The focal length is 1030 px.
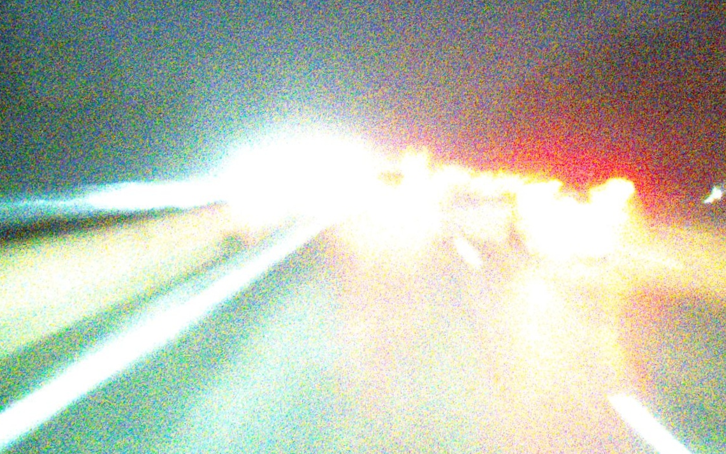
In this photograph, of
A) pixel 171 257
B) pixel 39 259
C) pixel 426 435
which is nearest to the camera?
pixel 426 435

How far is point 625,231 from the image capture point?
1808 centimetres

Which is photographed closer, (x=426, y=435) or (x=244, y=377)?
(x=426, y=435)

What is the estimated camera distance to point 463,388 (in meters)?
7.56

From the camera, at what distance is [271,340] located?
9704 millimetres

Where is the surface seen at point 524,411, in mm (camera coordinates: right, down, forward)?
(1068, 1159, 6798)

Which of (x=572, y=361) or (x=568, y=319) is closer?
(x=572, y=361)

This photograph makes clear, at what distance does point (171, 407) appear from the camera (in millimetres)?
7031

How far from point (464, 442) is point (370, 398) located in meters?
1.26

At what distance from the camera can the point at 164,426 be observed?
6.43 meters

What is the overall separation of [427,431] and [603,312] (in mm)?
5956

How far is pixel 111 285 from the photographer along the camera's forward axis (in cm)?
1234

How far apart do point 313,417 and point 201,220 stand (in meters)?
12.8

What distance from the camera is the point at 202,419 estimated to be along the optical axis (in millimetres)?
6581

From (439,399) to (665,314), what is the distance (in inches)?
222

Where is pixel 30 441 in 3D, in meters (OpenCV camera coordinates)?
(-1.90, 1.17, 6.07)

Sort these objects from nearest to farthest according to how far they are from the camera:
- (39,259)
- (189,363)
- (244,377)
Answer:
(244,377), (189,363), (39,259)

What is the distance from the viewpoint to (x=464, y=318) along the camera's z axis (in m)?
11.2

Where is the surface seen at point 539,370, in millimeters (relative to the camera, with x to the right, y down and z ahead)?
(1414, 1094, 8233)

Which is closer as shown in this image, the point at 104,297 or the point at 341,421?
the point at 341,421

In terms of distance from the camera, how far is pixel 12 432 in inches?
248

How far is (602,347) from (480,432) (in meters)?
3.27

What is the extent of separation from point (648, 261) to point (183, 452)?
13.5 metres
